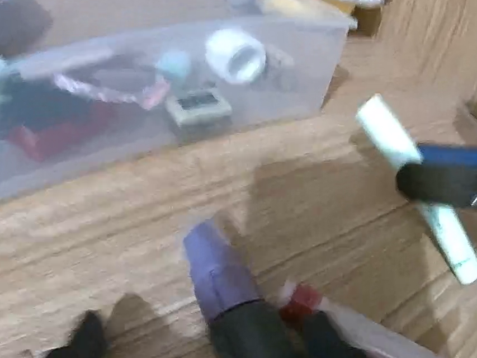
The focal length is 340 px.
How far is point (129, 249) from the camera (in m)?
0.153
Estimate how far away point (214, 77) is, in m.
0.164
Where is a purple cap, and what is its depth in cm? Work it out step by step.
Location: (222, 281)
Edge pixels: (192, 279), (239, 256)
Size in the image = sqrt((239 - 192)**2 + (279 - 256)**2) = 52 px
Actual size ~ 2.0 cm
Depth = focal length * actual size / size in the image = 340 * 2.0 / 52 = 13.1 cm
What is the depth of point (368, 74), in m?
0.279
